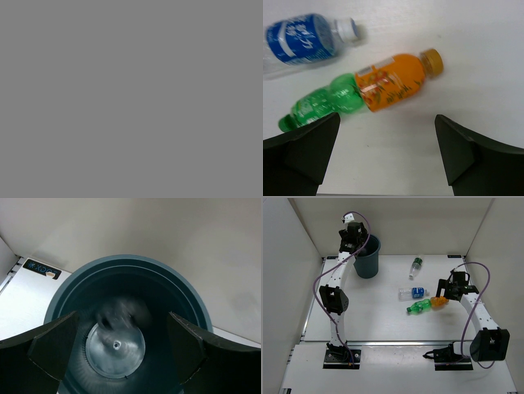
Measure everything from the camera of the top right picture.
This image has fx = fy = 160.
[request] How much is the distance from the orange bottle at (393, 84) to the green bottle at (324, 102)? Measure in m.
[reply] About 0.110 m, straight-line.
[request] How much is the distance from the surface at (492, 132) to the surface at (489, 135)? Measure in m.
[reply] About 0.006 m, straight-line.
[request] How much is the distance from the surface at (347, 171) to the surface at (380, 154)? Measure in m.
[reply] About 0.088 m, straight-line.
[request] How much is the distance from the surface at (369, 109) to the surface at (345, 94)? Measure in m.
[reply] About 0.046 m, straight-line.
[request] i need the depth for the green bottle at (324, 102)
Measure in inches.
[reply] The green bottle at (324, 102) sits about 9.2 in away.
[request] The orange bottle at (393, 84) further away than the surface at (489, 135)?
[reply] No.
